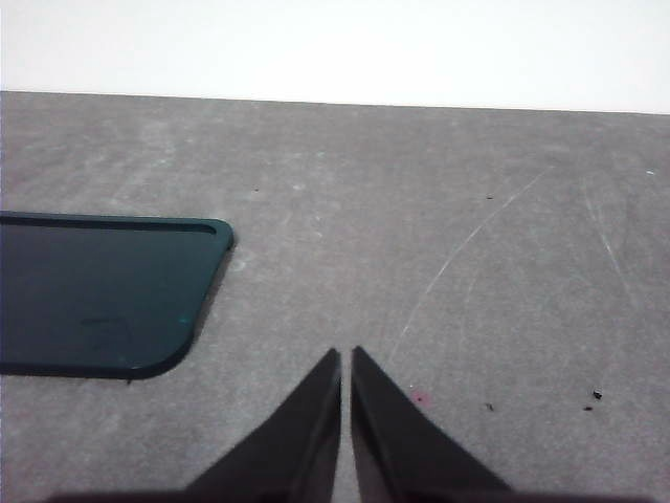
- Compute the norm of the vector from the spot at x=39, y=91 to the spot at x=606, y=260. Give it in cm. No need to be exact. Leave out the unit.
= 76
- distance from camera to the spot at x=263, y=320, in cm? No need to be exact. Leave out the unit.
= 30
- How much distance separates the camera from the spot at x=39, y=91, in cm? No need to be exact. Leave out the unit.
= 69
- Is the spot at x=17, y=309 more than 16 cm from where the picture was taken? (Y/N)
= Y
